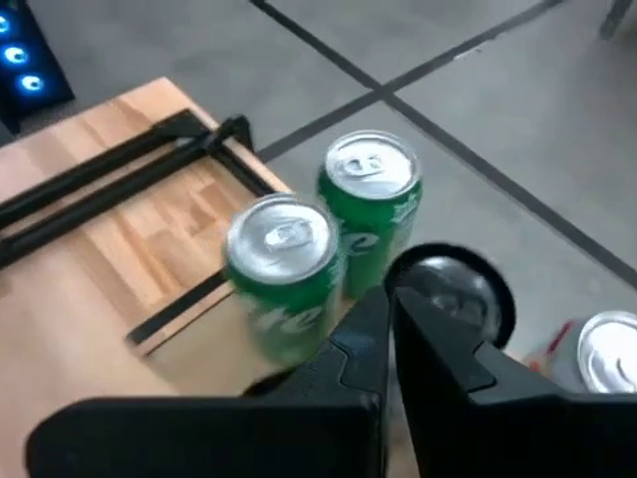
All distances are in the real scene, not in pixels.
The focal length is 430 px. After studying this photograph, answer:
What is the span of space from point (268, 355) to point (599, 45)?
2.723 m

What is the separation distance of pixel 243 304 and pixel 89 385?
0.301 meters

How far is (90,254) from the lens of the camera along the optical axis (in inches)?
20.65

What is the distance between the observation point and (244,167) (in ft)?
1.917

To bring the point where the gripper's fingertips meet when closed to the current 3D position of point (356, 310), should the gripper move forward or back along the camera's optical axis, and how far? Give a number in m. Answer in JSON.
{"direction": "back", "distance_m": 0.018}

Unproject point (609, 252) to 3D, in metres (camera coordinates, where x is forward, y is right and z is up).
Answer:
(1.491, 1.076, -0.052)

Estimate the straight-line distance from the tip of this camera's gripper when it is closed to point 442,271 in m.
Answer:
0.069

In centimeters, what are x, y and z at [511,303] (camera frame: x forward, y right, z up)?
(16.2, 7.6, -2.5)

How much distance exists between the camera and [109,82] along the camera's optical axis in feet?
6.493

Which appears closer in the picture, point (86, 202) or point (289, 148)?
point (86, 202)

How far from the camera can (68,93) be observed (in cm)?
182.3

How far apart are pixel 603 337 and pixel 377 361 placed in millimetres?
178

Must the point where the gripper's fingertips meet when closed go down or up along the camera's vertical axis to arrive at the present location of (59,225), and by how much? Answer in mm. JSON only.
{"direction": "up", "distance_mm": 34}

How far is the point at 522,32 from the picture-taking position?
2258mm

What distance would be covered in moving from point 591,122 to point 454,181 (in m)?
0.796

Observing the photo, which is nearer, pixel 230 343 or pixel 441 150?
pixel 230 343

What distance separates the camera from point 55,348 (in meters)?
0.464

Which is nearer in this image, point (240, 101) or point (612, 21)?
point (240, 101)

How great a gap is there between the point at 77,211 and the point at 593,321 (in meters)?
0.548

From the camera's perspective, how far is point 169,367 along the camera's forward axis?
1.010ft

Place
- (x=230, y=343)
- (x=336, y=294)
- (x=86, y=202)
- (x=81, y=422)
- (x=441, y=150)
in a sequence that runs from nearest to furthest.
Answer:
(x=81, y=422) < (x=336, y=294) < (x=230, y=343) < (x=86, y=202) < (x=441, y=150)

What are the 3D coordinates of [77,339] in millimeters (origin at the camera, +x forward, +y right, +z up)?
(469, -249, -104)

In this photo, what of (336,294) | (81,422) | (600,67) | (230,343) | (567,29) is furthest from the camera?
(567,29)

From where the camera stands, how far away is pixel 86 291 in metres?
0.498

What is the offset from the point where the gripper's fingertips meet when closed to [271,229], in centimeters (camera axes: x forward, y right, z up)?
(11.3, -4.4, 2.3)

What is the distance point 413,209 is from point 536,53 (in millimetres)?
2399

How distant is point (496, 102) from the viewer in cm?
194.0
